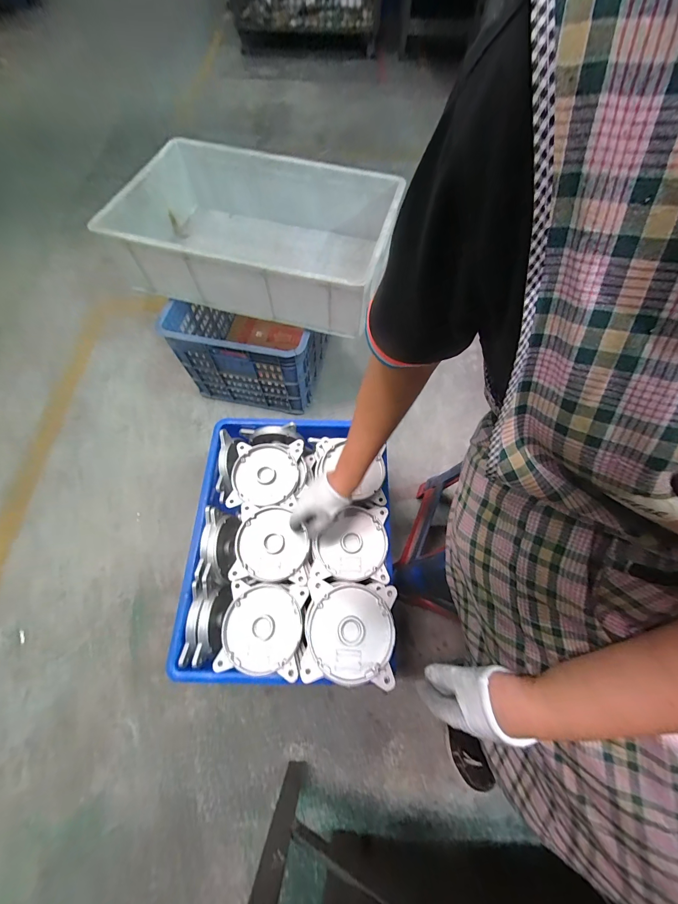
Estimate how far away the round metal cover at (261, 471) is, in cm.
70.0
